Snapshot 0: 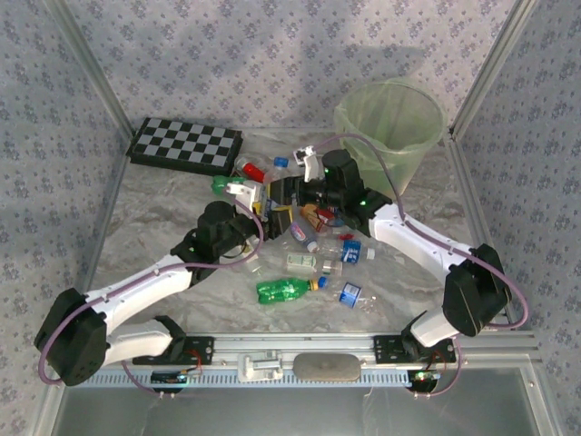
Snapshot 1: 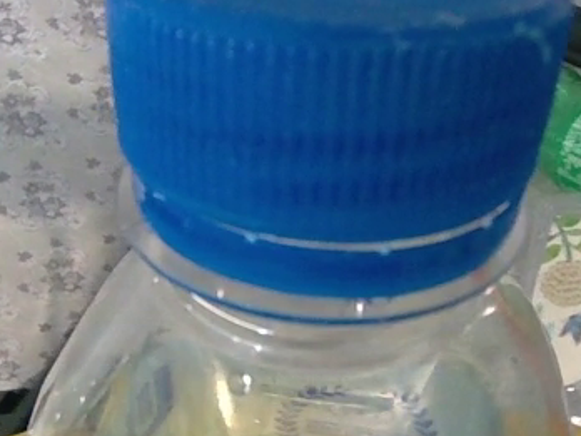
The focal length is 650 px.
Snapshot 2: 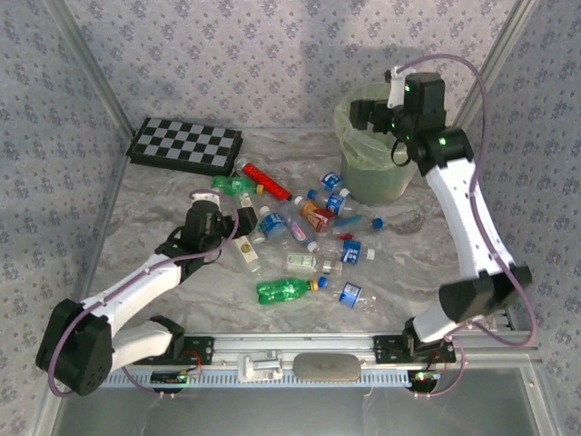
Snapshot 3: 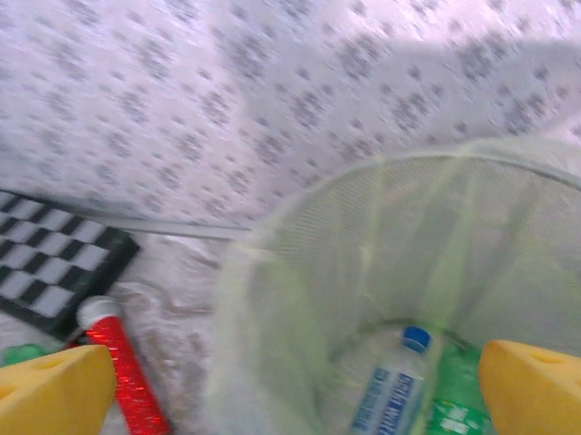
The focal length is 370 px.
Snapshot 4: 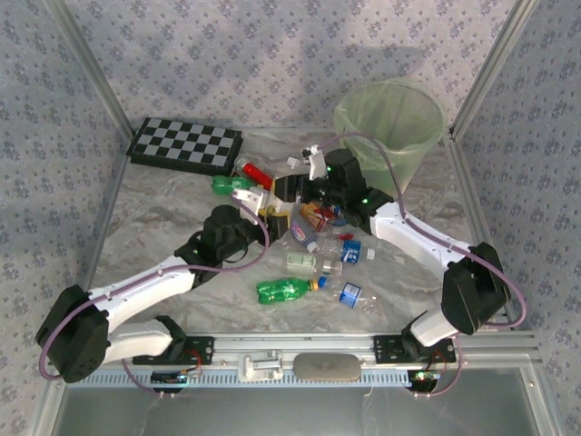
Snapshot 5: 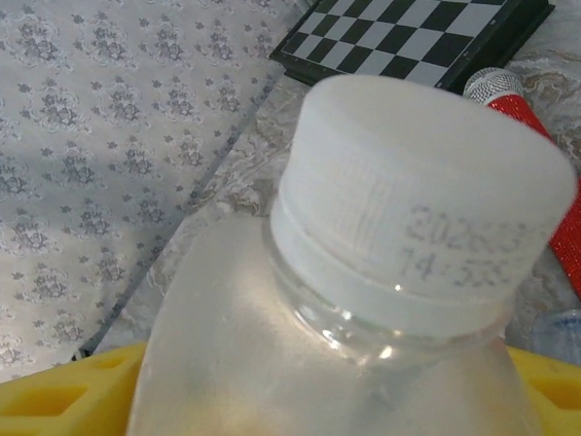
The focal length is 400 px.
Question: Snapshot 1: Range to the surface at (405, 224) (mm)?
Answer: 64

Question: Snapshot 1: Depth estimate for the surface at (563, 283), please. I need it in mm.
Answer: 288

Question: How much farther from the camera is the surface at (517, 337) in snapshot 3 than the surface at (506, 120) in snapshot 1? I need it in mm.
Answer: 288

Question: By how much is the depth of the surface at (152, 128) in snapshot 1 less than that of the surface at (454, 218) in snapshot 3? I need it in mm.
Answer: 259

